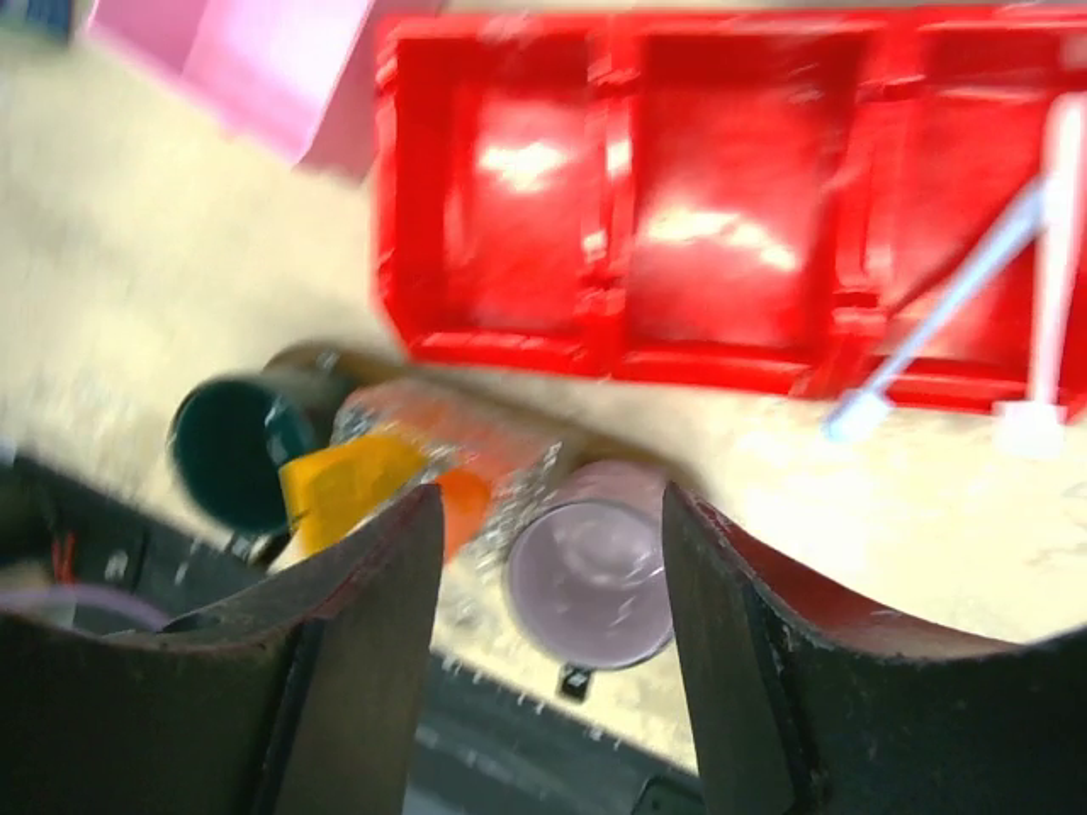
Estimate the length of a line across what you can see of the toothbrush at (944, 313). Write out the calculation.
Physical size ≈ 16.3 cm
Edges: (836, 440), (1042, 198)
Size in pixels = √((1042 - 836)² + (440 - 198)²) = 318 px
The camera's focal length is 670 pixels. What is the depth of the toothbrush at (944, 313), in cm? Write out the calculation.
Depth = focal length × physical size / size in pixels = 670 × 16.3 / 318 = 34.3 cm
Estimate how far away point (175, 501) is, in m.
0.500
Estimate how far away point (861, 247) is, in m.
0.300
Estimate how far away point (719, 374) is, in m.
0.361
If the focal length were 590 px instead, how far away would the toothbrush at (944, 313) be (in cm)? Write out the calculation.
Depth = focal length × physical size / size in pixels = 590 × 16.3 / 318 = 30.2 cm
